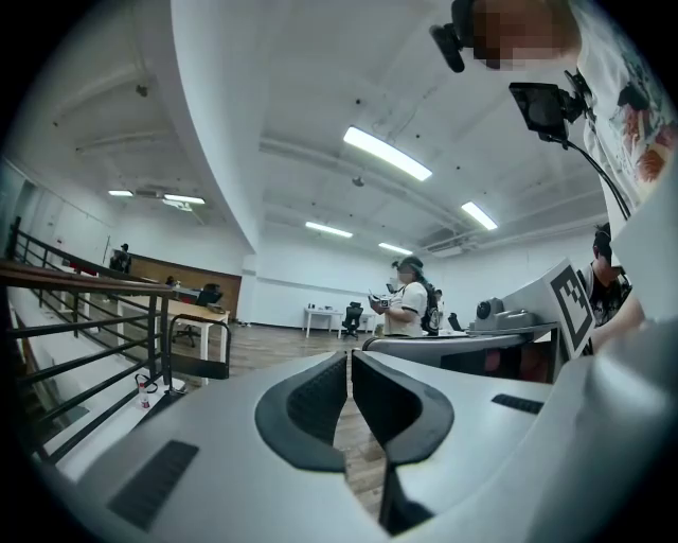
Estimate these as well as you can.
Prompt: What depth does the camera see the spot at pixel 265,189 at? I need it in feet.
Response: 10.6 feet

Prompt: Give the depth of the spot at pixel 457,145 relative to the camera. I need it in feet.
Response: 5.7 feet

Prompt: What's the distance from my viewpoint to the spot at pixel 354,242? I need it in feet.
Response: 17.2 feet

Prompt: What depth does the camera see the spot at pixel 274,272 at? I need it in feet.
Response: 14.7 feet

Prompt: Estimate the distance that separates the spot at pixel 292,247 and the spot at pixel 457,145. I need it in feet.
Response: 15.0 feet

